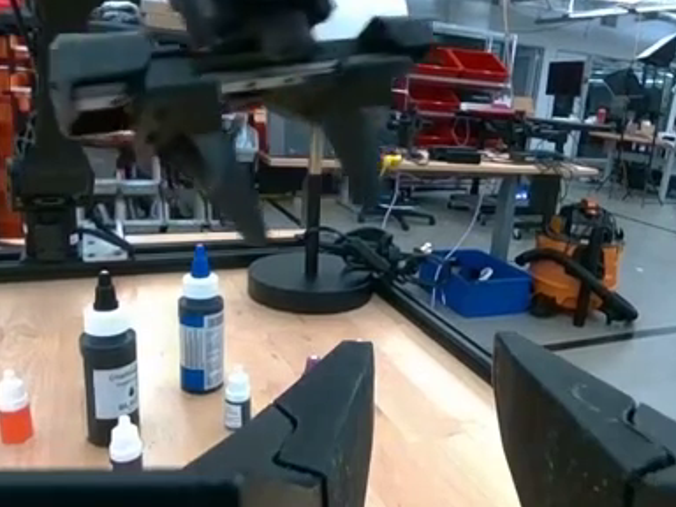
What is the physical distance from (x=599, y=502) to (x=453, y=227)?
12.906 feet

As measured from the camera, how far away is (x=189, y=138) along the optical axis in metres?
0.24

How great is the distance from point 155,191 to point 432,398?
2.22 meters

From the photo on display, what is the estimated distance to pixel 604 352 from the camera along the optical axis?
2.48 meters

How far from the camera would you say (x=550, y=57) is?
4.96 m

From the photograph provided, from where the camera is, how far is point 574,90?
457.8 cm

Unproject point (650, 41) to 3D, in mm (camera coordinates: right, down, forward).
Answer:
(2956, -2010, 5160)

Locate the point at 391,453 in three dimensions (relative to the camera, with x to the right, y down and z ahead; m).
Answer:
(0.039, 0.143, 0.406)

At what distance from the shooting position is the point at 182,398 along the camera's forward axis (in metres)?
0.46

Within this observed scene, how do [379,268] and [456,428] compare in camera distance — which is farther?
[379,268]

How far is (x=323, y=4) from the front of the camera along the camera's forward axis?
25.6cm

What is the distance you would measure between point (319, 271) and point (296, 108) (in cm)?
43.8

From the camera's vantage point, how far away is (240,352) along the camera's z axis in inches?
21.58

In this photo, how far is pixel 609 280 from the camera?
2.82 metres

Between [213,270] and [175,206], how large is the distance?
184.9 centimetres

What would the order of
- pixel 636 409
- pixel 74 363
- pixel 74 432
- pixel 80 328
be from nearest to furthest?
pixel 636 409 < pixel 74 432 < pixel 74 363 < pixel 80 328

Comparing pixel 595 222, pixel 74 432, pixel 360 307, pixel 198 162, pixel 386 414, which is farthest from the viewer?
pixel 595 222

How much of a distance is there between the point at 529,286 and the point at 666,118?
10.677 ft

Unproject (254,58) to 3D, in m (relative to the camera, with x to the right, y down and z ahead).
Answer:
(-0.037, -0.088, 0.261)

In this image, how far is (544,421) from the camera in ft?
0.26

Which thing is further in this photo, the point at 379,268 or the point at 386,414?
the point at 379,268

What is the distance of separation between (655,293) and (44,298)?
3.41 m

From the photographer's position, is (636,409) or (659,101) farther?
(659,101)
